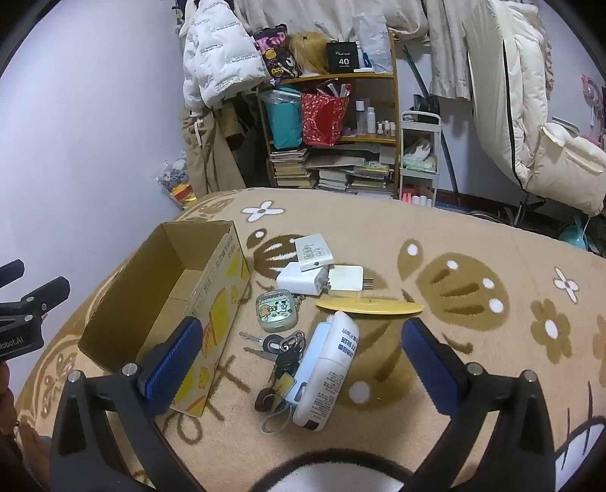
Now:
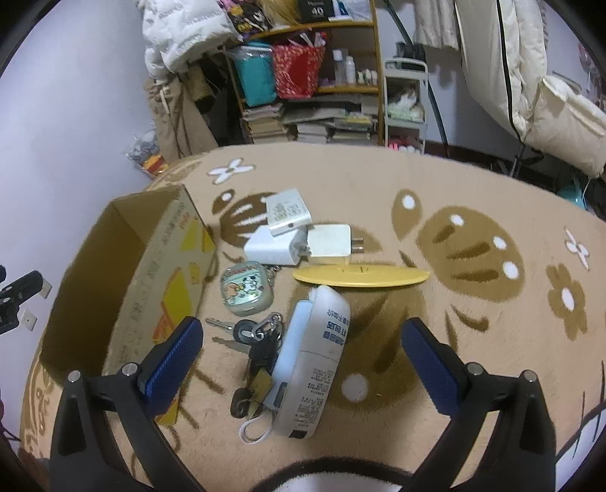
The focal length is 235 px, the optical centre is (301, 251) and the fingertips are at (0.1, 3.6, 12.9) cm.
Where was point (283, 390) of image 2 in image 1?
[303, 388]
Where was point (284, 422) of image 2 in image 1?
[301, 413]
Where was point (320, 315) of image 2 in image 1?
[337, 331]
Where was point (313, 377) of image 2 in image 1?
[328, 377]
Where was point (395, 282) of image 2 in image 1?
[397, 311]
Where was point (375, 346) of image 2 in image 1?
[378, 361]
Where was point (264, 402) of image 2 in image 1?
[286, 398]
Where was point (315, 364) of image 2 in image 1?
[330, 368]
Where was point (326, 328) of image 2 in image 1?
[340, 342]
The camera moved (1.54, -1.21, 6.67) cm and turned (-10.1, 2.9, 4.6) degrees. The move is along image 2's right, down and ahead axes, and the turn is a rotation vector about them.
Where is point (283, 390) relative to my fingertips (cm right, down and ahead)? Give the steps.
Same point in image 1: (303, 388)
Lens distortion: large, but it has little effect on this depth
Without the rotation = (303, 388) rotated by (10.1, -2.9, -4.6) degrees = (300, 337)
Shift in y = 337 - 390 = -53 px
Pixels from centre = 337 - 251 = 86 px
Depth = (focal length × move down - pixels from centre × move ahead) / shift = (235 × (-1.21) - 86 × 6.67) / (-53) = (-284.35 - 573.62) / (-53) = -857.97 / (-53) = 16.2 cm
Right of the camera ≈ -1.4 cm
Down from the camera ≈ 11.0 cm
From the fingertips = (right, down, depth) - fingertips = (-1.4, 11.0, 16.2) - (0.1, 3.6, 12.9) = (-1.5, 7.4, 3.3) cm
Between the fingers? no
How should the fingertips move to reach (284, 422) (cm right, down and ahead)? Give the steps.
Same point in image 1: (301, 413)
Lens distortion: large, but it has little effect on this depth
Without the rotation = (301, 413) rotated by (10.1, -2.9, -4.6) degrees = (300, 358)
Shift in y = 358 - 422 = -64 px
Pixels from centre = 358 - 251 = 107 px
Depth = (focal length × move down - pixels from centre × move ahead) / shift = (235 × (-1.21) - 107 × 6.67) / (-64) = (-284.35 - 713.69) / (-64) = -998.04 / (-64) = 15.6 cm
Right of the camera ≈ -1.5 cm
Down from the camera ≈ 14.3 cm
From the fingertips = (right, down, depth) - fingertips = (-1.5, 14.3, 15.6) - (0.1, 3.6, 12.9) = (-1.6, 10.7, 2.7) cm
Between the fingers? no
